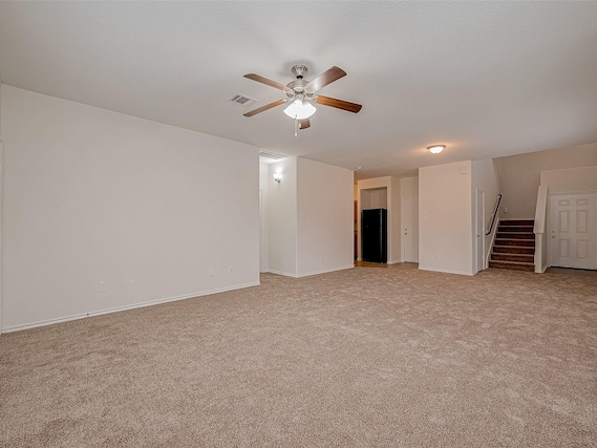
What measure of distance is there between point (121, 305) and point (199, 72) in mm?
3116

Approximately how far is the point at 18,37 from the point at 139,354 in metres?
2.79

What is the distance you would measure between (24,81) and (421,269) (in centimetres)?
785

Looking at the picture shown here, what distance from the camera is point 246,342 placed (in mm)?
2956

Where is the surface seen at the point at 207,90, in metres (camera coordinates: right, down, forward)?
(-1.00, -1.46, 3.33)

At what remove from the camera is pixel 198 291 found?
4.85 meters

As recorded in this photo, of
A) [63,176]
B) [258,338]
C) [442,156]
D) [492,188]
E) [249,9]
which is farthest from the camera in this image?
[492,188]

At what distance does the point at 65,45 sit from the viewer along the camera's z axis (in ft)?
8.32

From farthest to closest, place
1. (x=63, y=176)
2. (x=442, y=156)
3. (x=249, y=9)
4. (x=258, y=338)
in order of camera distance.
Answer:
1. (x=442, y=156)
2. (x=63, y=176)
3. (x=258, y=338)
4. (x=249, y=9)

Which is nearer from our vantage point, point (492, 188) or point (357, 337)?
point (357, 337)

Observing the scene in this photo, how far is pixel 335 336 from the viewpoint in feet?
10.2

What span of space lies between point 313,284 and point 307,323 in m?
2.20

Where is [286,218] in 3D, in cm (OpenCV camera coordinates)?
(-25, -12, 671)

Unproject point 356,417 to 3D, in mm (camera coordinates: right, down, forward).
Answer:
(349, 1163, 1814)

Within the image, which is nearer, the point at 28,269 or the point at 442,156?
the point at 28,269

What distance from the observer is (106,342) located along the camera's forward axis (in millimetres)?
2984

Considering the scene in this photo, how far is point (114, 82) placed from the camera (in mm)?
3167

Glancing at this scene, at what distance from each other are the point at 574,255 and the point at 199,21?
981 centimetres

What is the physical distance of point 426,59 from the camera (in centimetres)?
266

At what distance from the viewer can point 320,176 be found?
7138 mm

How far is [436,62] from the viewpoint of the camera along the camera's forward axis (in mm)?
2704

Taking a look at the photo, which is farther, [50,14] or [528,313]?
[528,313]

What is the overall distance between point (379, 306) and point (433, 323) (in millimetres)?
836
